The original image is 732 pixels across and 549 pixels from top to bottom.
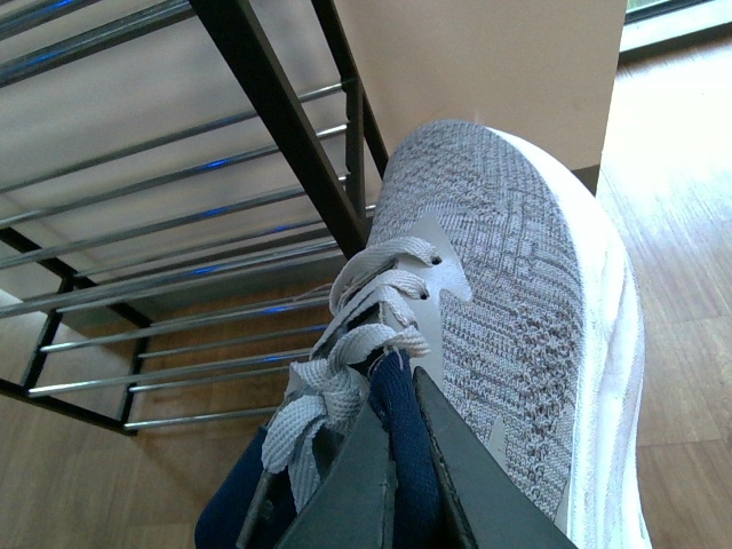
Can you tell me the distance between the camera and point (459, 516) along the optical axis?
0.06 meters

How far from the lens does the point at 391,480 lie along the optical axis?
66 mm

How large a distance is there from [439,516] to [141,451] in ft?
2.85

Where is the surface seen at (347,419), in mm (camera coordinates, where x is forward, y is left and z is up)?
(89, 4, -27)

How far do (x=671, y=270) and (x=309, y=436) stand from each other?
718 millimetres

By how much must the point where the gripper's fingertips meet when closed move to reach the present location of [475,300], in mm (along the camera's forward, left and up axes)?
(22, -21, 17)

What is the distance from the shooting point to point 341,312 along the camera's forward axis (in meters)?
0.11

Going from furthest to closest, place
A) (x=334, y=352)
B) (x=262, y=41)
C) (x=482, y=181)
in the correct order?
1. (x=262, y=41)
2. (x=482, y=181)
3. (x=334, y=352)

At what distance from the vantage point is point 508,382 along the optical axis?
0.352 ft

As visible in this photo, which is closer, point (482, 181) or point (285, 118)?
point (482, 181)

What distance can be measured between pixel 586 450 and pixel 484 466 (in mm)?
49

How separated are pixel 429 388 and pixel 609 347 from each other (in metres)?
0.07

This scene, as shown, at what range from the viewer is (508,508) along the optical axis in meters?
0.06

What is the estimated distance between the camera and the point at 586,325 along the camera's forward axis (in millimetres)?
116

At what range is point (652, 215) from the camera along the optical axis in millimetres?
695

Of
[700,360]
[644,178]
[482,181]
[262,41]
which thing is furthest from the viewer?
[644,178]

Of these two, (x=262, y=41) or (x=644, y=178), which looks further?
(x=644, y=178)

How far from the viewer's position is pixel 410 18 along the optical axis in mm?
392

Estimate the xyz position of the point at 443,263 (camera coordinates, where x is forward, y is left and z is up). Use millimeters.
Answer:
(130, -22, 5)

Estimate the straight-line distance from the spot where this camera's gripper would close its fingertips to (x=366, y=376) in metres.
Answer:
0.01

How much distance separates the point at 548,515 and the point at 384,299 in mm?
57

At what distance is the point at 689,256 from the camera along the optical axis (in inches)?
25.56

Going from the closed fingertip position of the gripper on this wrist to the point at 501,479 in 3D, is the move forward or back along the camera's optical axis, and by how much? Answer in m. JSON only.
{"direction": "back", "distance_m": 0.035}

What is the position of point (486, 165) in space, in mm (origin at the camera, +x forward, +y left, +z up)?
(156, -41, 39)

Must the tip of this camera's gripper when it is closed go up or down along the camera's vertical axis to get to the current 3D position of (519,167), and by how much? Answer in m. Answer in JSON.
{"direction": "up", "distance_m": 0.060}

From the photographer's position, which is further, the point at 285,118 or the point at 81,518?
the point at 81,518

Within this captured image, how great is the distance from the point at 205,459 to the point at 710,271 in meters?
0.82
